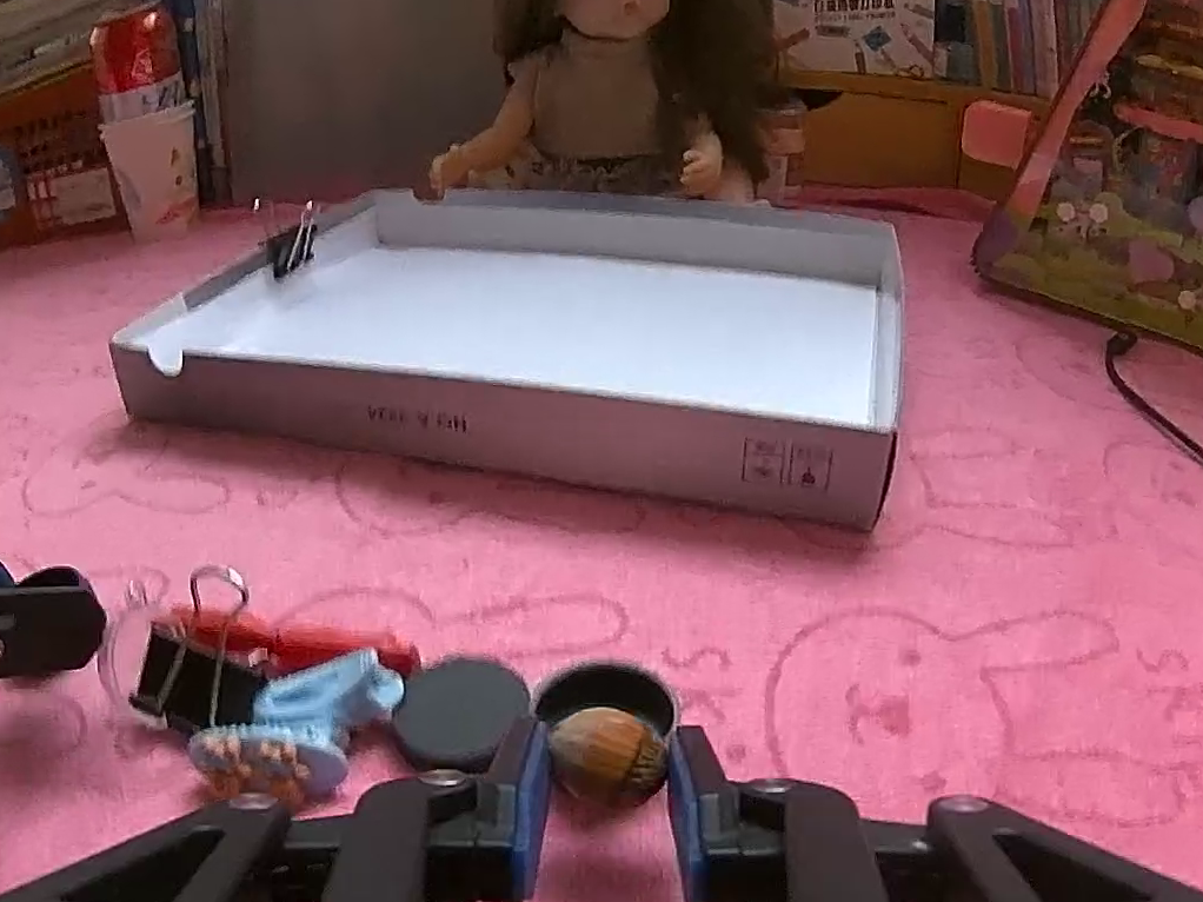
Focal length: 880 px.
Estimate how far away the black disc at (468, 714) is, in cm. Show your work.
Real size ≈ 3.1 cm
Endpoints: (396, 711), (525, 717)
Apparent size = √((525 − 396)² + (717 − 711)²) = 129 px
Distance from the camera = focal length × real size ÷ apparent size = 880 × 3.1 ÷ 129 = 21.1 cm
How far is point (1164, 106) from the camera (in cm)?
34.1
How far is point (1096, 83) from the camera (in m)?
0.345
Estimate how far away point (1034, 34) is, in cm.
51.5
